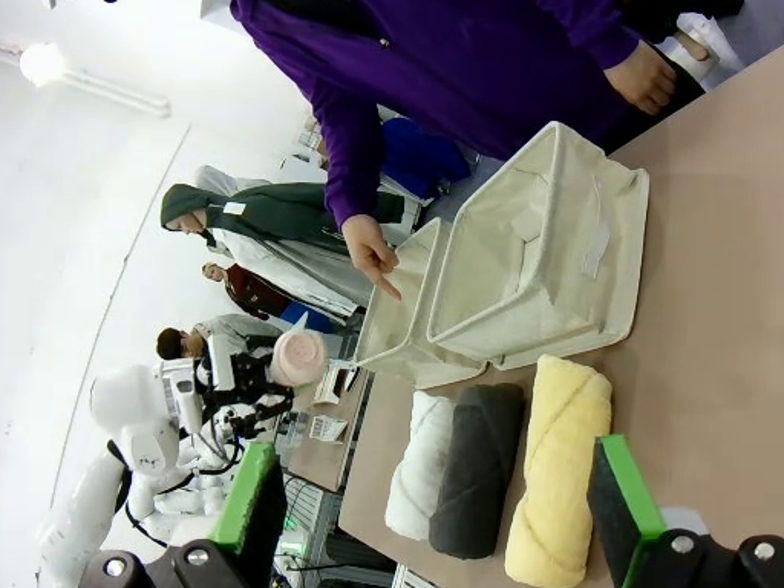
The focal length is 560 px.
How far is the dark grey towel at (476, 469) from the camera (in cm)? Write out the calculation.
True span ≈ 20.9 cm
Endpoints: (458, 556), (495, 387)
Span in pixels = √((495 − 458)² + (556 − 387)²) = 173 px
Distance from the camera = focal length × true span / span in pixels = 560 × 20.9 / 173 = 67.7 cm
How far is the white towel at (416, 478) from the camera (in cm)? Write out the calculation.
True span ≈ 20.6 cm
Endpoints: (404, 536), (434, 397)
Span in pixels = √((434 − 404)² + (536 − 397)²) = 142 px
Distance from the camera = focal length × true span / span in pixels = 560 × 20.6 / 142 = 81.2 cm
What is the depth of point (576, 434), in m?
0.50
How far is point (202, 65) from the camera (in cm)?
409.7
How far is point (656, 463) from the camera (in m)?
0.46
